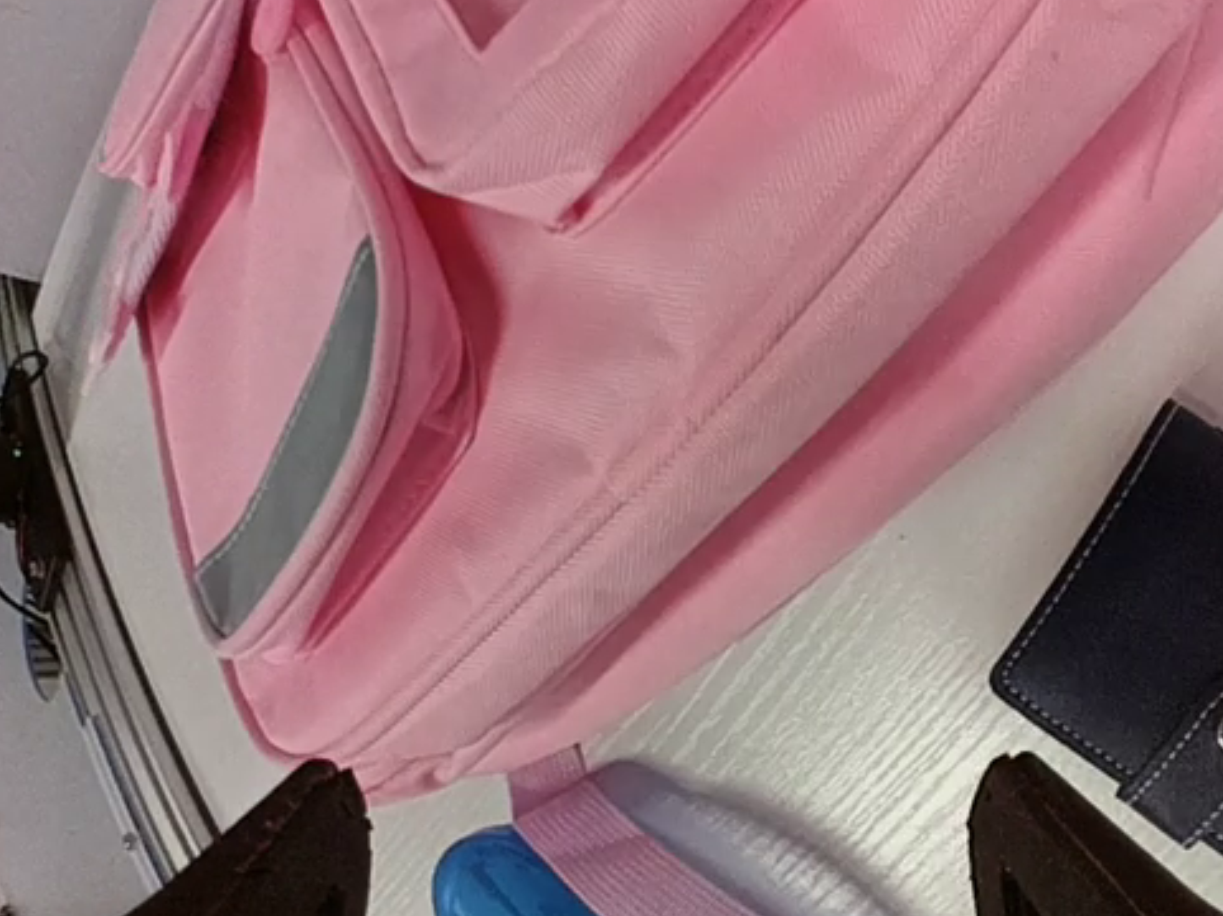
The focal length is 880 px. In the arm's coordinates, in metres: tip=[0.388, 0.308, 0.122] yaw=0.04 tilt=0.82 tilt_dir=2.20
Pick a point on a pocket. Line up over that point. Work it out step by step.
Pocket: pixel (303, 346)
Going straight down, the gripper lands at: (947, 656)
Error right in the picture ≈ -0.087 m
Error up in the picture ≈ 0.067 m
Picture right, in the arm's axes = (cos(yaw), sin(yaw)) = (cos(0.04), sin(0.04)) = (0.999, 0.040)
Picture up, in the arm's axes = (-sin(yaw), cos(yaw)) = (-0.040, 0.999)
Move = error right × picture right + error up × picture up = -0.087 × (0.999, 0.040) + 0.067 × (-0.040, 0.999) = (-0.090, 0.063) m
Goal = tip + move = (0.388, 0.308) + (-0.090, 0.063) = (0.298, 0.371) m
Distance to move = √((-0.090)² + 0.063²) = 0.110 m
Lined up already (within 0.02 m)? 0.110 ≥ 0.02, so no
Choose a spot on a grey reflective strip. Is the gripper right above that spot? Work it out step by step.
Grey reflective strip: pixel (242, 569)
Going straight down, the gripper lands at: (947, 656)
Error right in the picture ≈ -0.109 m
Error up in the picture ≈ 0.023 m
Picture right, in the arm's axes = (cos(yaw), sin(yaw)) = (cos(0.04), sin(0.04)) = (0.999, 0.040)
Picture up, in the arm's axes = (-sin(yaw), cos(yaw)) = (-0.040, 0.999)
Move = error right × picture right + error up × picture up = -0.109 × (0.999, 0.040) + 0.023 × (-0.040, 0.999) = (-0.110, 0.019) m
Goal = tip + move = (0.388, 0.308) + (-0.110, 0.019) = (0.278, 0.327) m
Distance to move = √((-0.110)² + 0.019²) = 0.112 m
Lined up (within 0.02 m)? 0.112 ≥ 0.02, so no
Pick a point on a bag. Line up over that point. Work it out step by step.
Bag: pixel (640, 148)
Going straight down, the gripper lands at: (947, 656)
Error right in the picture ≈ -0.013 m
Error up in the picture ≈ 0.088 m
Picture right, in the arm's axes = (cos(yaw), sin(yaw)) = (cos(0.04), sin(0.04)) = (0.999, 0.040)
Picture up, in the arm's axes = (-sin(yaw), cos(yaw)) = (-0.040, 0.999)
Move = error right × picture right + error up × picture up = -0.013 × (0.999, 0.040) + 0.088 × (-0.040, 0.999) = (-0.017, 0.087) m
Goal = tip + move = (0.388, 0.308) + (-0.017, 0.087) = (0.371, 0.395) m
Distance to move = √((-0.017)² + 0.087²) = 0.089 m
Lined up already (within 0.02 m)? 0.089 ≥ 0.02, so no
